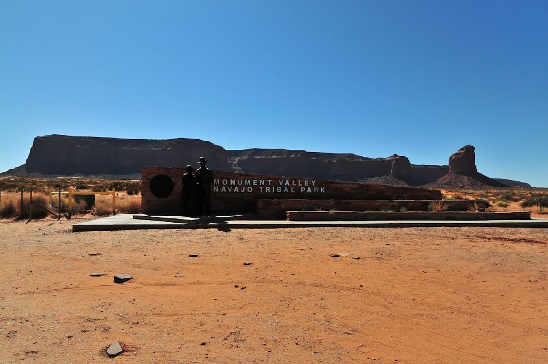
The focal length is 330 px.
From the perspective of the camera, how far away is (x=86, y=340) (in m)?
3.18

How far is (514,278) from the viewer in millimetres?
5496

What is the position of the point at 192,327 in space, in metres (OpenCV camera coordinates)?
(-0.87, 1.57, 3.49)

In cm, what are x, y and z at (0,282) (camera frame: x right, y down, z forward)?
(-415, 153, 493)

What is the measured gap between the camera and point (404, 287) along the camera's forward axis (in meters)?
4.91

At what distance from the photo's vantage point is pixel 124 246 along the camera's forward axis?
7.54 m

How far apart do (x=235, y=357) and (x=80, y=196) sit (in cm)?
1951

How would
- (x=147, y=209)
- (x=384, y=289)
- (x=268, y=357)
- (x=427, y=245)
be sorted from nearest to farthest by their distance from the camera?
(x=268, y=357), (x=384, y=289), (x=427, y=245), (x=147, y=209)

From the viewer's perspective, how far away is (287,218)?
11.9 m

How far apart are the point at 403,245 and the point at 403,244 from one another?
5.5 inches

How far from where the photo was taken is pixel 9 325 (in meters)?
3.48

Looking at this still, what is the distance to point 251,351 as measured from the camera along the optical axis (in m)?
3.04

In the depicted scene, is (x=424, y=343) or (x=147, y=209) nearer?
(x=424, y=343)

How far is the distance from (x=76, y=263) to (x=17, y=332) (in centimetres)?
293

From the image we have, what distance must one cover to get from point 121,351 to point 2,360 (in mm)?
969

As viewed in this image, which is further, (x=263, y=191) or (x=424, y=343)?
(x=263, y=191)

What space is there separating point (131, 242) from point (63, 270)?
2308mm

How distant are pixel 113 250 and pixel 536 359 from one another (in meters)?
7.26

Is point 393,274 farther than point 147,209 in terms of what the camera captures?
No

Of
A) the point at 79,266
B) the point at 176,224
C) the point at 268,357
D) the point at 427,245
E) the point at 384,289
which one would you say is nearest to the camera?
the point at 268,357

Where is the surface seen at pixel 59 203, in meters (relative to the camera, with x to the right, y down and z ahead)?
(-8.48, 0.86, 12.86)

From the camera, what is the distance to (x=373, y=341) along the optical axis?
3301 millimetres

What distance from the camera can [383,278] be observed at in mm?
5328
